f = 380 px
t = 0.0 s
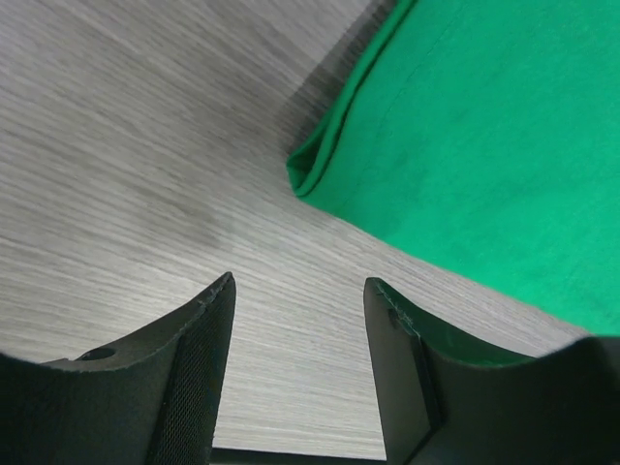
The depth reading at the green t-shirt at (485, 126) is 16 centimetres.
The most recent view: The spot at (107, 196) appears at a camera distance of 13 centimetres.
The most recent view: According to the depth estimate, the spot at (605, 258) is 24 centimetres from the camera.
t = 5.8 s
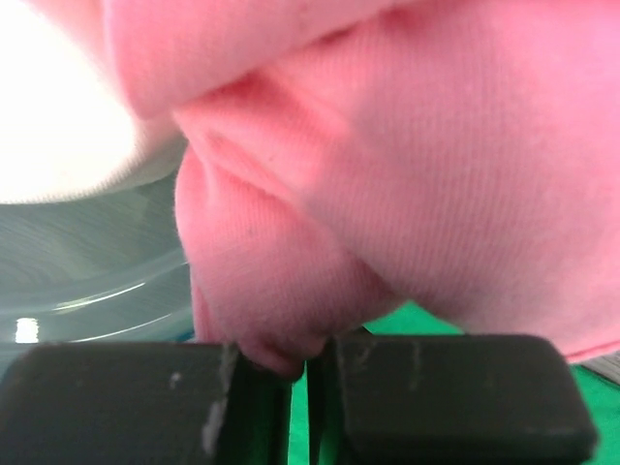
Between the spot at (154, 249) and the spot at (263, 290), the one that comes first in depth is the spot at (263, 290).
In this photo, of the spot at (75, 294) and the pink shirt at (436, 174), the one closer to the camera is the pink shirt at (436, 174).
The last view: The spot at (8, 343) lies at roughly 16 centimetres from the camera.
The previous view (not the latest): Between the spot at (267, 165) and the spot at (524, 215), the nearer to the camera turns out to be the spot at (267, 165).
